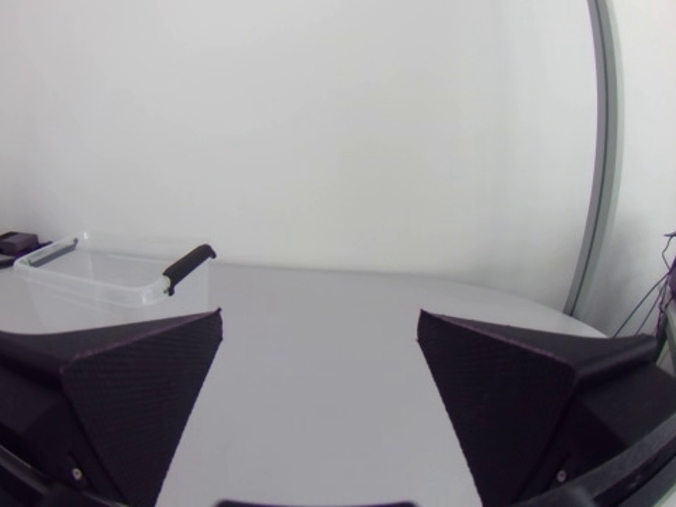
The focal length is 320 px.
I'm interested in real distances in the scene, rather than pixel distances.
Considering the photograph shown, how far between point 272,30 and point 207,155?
35.5 centimetres

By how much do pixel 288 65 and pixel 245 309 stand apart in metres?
0.56

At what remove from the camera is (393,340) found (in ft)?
1.73

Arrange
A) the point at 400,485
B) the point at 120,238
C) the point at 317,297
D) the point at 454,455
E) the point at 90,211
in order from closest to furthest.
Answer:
the point at 400,485 → the point at 454,455 → the point at 120,238 → the point at 317,297 → the point at 90,211

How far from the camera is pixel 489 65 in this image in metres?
0.64

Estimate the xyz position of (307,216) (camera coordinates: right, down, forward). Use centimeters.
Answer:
(-7.3, -9.1, 77.3)

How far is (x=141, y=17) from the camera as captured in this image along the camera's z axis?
591 mm

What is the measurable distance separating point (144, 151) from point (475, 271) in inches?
37.61

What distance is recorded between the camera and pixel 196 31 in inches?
24.32

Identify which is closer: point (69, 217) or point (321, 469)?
point (321, 469)

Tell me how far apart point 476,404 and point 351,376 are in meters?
0.39

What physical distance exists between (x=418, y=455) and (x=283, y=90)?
2.451ft

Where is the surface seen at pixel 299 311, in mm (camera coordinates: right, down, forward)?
(-74, 113, 606)

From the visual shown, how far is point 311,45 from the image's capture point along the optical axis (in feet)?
2.09

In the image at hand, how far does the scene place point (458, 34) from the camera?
613 millimetres

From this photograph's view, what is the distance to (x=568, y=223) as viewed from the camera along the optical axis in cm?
75.8

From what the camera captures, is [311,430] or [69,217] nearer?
[311,430]

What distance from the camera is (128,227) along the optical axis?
795 millimetres

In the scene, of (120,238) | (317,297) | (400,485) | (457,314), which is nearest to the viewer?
(400,485)

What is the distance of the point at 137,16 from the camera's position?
1.931 ft

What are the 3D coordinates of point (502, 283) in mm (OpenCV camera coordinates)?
(464, 90, 821)

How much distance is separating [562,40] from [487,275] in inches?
28.78

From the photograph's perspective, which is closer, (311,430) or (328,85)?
(311,430)
